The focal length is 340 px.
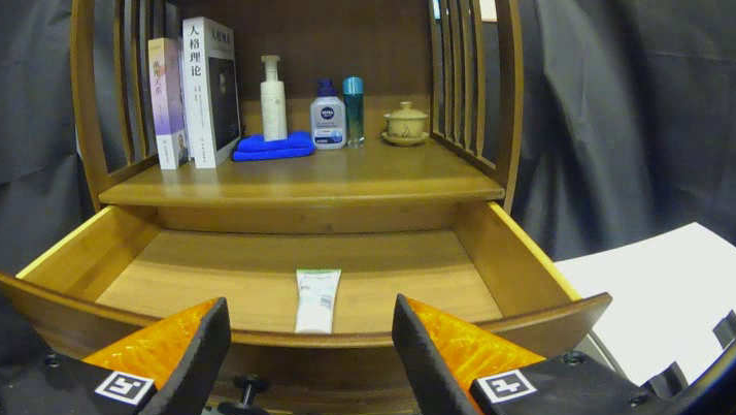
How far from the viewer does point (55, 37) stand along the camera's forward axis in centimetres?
51.1

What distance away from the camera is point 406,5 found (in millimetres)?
568

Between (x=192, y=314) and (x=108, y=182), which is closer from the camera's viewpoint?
(x=192, y=314)

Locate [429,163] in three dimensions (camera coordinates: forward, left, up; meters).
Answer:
(0.486, -0.091, 0.071)

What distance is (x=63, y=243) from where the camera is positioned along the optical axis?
0.26 metres

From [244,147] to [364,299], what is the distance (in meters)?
0.33

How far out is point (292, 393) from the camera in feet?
0.67

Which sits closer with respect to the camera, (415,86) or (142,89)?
(142,89)

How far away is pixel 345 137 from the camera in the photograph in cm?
58.6

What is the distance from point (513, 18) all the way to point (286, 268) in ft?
1.46

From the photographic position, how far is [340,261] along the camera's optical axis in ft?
1.48

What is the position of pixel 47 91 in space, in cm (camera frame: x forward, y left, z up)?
(54.5, 85.4, 33.5)

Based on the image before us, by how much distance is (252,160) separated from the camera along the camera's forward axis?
510 mm

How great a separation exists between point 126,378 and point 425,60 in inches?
27.82

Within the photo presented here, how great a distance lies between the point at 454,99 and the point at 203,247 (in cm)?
48.0

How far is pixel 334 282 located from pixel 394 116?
34.2cm

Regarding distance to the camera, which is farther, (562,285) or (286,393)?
(562,285)

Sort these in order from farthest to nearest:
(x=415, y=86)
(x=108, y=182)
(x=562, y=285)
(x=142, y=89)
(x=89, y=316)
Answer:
(x=415, y=86) → (x=142, y=89) → (x=108, y=182) → (x=562, y=285) → (x=89, y=316)

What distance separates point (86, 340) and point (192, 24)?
1.571ft

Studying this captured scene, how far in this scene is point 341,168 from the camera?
46.3 cm

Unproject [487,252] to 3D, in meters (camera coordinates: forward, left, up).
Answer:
(0.389, -0.145, -0.064)

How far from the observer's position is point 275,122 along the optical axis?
555 mm

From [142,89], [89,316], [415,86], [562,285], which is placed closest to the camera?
[89,316]
